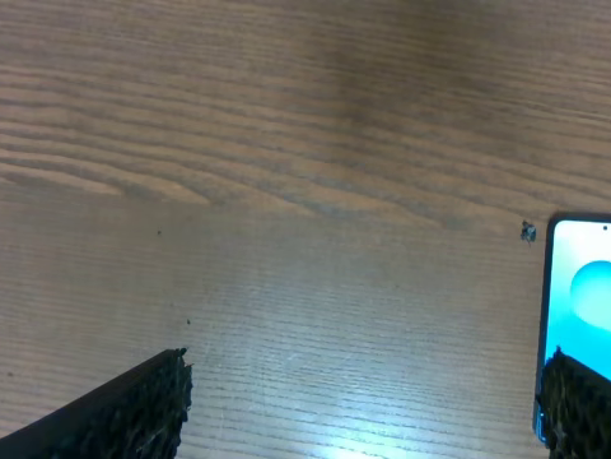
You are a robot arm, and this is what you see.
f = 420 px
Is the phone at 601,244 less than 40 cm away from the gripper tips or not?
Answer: Yes
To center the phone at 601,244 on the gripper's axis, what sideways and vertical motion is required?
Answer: Right by 16.1 cm, down by 6.1 cm
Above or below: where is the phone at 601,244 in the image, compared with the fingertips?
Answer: Above
